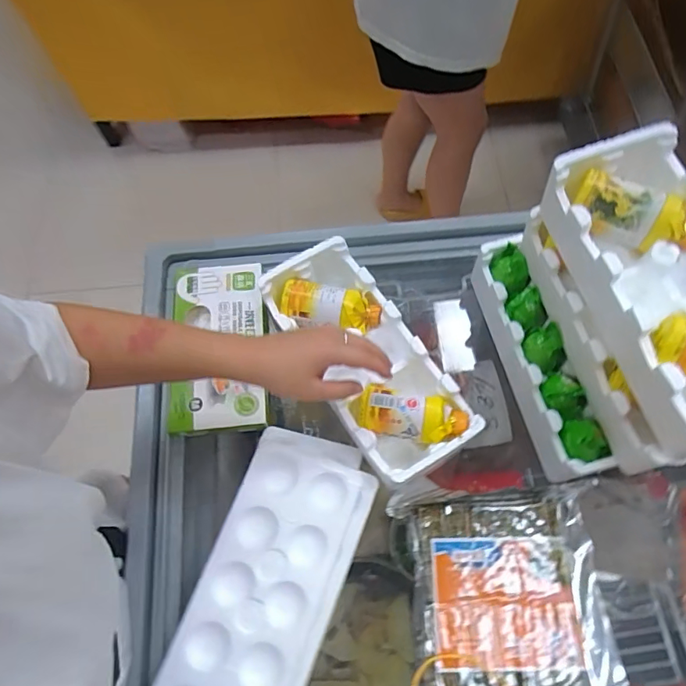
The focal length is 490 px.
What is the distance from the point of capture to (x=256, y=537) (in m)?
0.495

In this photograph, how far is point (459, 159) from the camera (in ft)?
5.155

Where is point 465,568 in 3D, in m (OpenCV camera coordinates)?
(0.127, 0.233, 0.487)

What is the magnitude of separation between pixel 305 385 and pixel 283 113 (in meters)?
1.499

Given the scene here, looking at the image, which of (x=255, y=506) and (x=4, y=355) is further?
(x=255, y=506)

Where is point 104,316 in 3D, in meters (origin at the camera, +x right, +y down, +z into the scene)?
(-0.203, -0.022, 0.436)

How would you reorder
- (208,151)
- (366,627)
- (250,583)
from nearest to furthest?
(250,583) → (366,627) → (208,151)

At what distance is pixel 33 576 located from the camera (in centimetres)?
25.9

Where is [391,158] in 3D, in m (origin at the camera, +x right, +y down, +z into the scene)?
(0.168, -0.610, 1.638)

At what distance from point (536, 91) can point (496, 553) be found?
1.638 meters

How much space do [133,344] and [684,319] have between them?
0.465 metres

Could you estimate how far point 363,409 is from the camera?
0.533 m

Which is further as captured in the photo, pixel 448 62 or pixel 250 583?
pixel 448 62

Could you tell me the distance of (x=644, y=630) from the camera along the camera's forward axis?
67.9 cm

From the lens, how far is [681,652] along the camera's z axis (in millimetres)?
669

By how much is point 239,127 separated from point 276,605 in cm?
167.1

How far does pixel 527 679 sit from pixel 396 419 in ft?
0.901

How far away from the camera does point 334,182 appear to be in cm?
188.0

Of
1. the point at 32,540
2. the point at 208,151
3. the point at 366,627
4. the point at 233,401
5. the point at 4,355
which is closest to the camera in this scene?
the point at 32,540

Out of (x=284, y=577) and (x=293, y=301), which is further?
(x=293, y=301)

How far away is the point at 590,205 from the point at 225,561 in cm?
49.1

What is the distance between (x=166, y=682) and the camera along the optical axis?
1.475ft

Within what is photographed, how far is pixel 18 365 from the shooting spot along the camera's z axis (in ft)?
1.147
